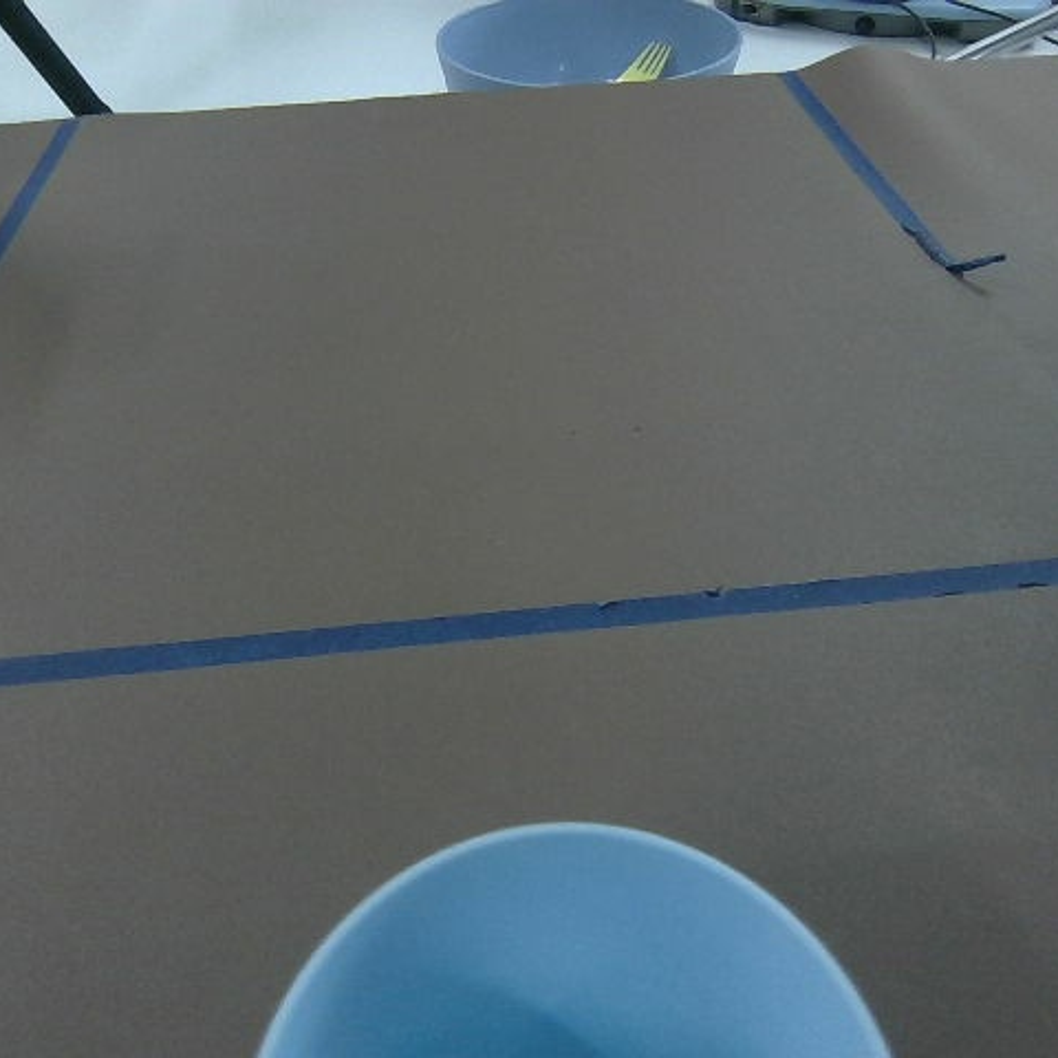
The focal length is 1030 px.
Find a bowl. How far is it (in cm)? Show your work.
Position in the image: (510, 42)
Edge pixels: (437, 45), (739, 45)
Size in pixels = 739 − 437 = 302 px
True size ≈ 19.6 cm
Distance = focal length × true size / size in pixels = 1030 × 19.6 / 302 = 66.8 cm
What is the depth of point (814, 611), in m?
0.283
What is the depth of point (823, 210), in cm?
45.6
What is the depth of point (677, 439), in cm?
34.0
